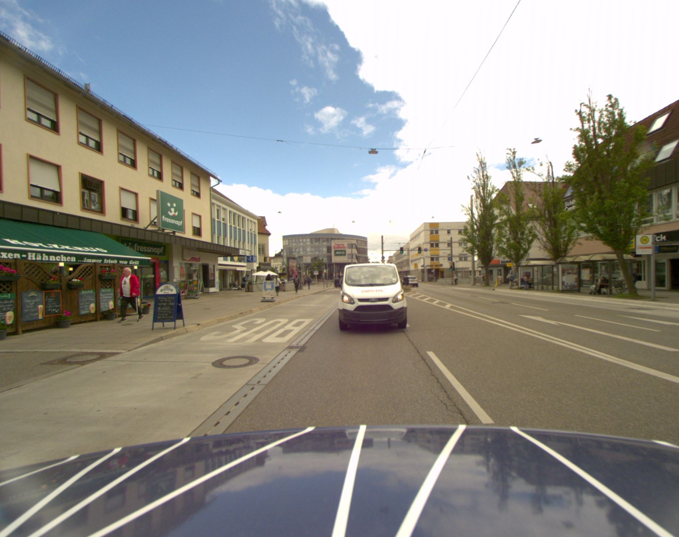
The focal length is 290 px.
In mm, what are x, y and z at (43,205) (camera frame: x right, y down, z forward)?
(-11733, -2479, 12935)

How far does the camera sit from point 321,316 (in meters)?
12.7

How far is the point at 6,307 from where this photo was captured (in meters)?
7.78

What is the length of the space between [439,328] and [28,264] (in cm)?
1129

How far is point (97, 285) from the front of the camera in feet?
33.4

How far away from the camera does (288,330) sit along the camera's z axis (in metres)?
9.33

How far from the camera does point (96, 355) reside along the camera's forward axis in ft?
21.2

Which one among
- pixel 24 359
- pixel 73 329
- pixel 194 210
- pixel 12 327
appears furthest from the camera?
pixel 194 210

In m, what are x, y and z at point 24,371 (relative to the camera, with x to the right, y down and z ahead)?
(-5.45, 1.81, 5.58)

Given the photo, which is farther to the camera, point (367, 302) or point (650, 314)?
point (650, 314)

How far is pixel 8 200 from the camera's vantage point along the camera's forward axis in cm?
1181

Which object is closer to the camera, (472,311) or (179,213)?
(472,311)

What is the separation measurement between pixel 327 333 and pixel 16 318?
772cm

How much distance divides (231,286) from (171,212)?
1908cm

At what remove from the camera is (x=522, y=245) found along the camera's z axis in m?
28.8

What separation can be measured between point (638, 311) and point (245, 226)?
37715 millimetres

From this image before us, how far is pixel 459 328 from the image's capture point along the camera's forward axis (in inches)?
333

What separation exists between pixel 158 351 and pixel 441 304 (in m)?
12.5

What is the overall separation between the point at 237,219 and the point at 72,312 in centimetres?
2859

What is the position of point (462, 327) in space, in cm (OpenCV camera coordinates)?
(380, 181, 862)

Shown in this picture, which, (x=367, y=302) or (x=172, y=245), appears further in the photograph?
(x=172, y=245)

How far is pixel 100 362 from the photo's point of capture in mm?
6029

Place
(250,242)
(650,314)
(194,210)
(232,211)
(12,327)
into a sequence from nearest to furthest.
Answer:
(12,327) < (650,314) < (194,210) < (232,211) < (250,242)
